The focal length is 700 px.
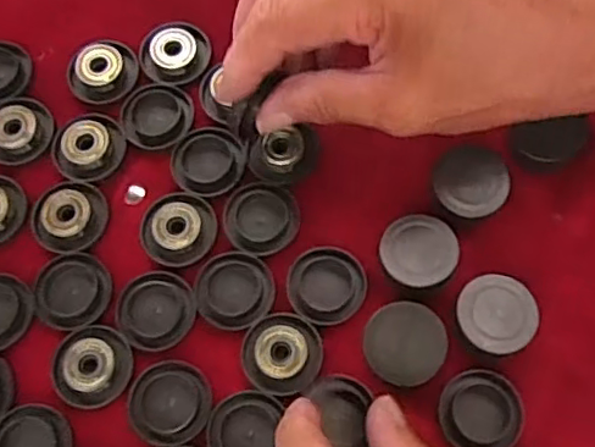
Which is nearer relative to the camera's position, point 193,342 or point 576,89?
point 576,89

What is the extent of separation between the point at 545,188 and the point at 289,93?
12.1 centimetres

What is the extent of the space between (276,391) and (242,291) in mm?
44

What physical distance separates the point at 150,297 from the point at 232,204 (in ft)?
0.174

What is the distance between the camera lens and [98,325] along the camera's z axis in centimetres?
29.8

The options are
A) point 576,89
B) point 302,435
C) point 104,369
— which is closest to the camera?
point 302,435

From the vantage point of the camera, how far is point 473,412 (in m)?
0.277

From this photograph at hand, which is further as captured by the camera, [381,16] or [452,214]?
[452,214]

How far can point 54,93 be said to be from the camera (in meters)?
0.342

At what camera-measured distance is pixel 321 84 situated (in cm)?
27.3

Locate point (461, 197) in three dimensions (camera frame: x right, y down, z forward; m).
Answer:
(0.070, -0.011, 0.297)

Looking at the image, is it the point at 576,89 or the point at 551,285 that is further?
the point at 551,285

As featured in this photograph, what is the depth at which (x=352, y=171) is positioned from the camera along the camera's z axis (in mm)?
310

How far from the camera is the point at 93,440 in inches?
11.28

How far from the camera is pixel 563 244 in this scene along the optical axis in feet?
0.990

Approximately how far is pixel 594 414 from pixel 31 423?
0.227 meters

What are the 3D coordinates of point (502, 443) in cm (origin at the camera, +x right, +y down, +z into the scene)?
(8.0, 8.6, 27.2)

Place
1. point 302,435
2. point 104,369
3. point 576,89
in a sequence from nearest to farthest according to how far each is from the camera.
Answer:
point 302,435
point 576,89
point 104,369

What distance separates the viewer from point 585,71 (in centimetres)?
25.3

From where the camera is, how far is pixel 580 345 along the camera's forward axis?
11.35 inches

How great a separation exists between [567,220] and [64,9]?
0.263 metres

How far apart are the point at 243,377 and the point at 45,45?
0.190m

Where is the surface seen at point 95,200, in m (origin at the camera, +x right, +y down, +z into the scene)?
(-0.090, -0.010, 0.319)
